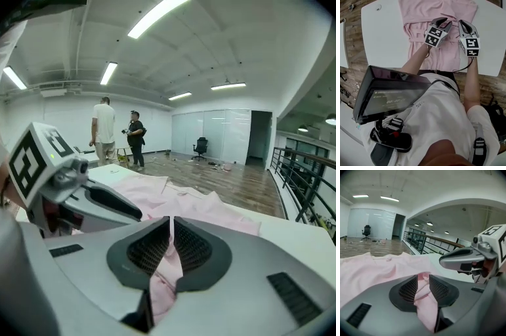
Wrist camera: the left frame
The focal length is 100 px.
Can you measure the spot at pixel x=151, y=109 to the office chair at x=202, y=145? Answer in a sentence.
The spot at pixel x=151, y=109 and the office chair at x=202, y=145 sit about 11.4ft from each other.

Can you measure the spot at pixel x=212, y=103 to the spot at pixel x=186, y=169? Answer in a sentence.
The spot at pixel x=212, y=103 and the spot at pixel x=186, y=169 sit about 12.5ft from each other.

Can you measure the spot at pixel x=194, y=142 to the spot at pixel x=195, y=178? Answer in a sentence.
The spot at pixel x=194, y=142 and the spot at pixel x=195, y=178 sit about 11.6ft from each other.

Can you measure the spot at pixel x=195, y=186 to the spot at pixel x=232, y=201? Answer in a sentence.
The spot at pixel x=195, y=186 and the spot at pixel x=232, y=201 sit about 2.5ft from each other.

